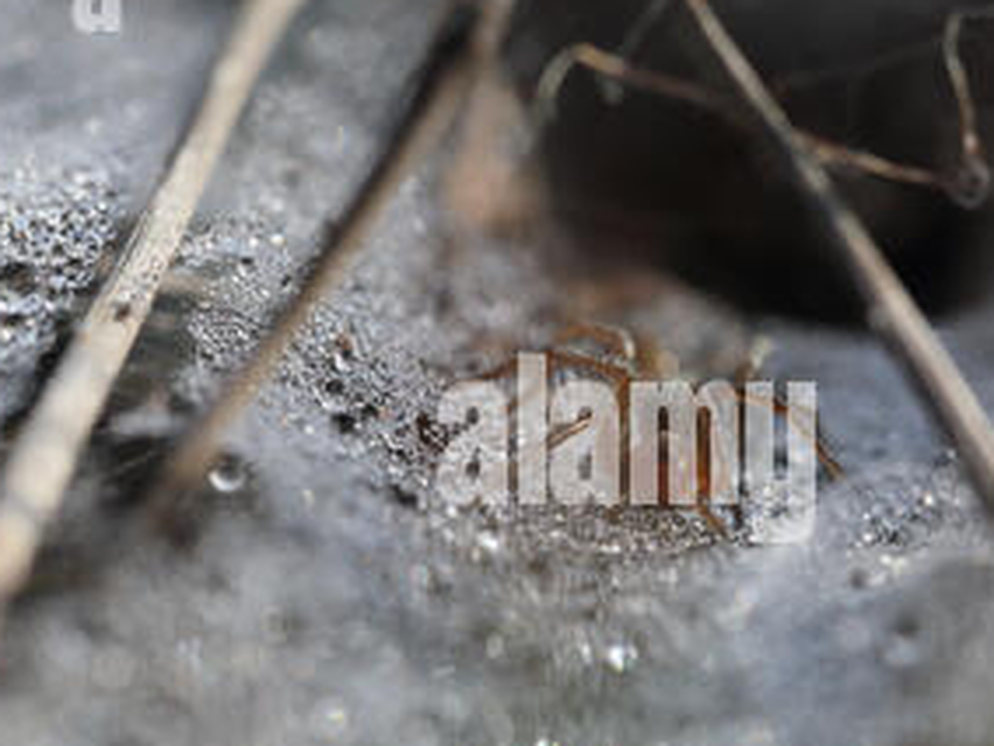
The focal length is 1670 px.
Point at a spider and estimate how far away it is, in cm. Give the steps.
Pixel: (663, 369)
Edge pixels: (516, 355), (838, 478)
Apparent span = √((838 - 516)² + (478 - 355)²) = 345 px
True span ≈ 2.1 cm
Distance = focal length · true span / apparent span = 1670 · 2.1 / 345 = 10.2 cm
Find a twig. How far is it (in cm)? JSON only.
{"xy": [883, 295], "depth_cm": 9.8}
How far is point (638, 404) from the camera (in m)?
0.10
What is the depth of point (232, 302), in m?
0.09
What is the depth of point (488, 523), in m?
0.09
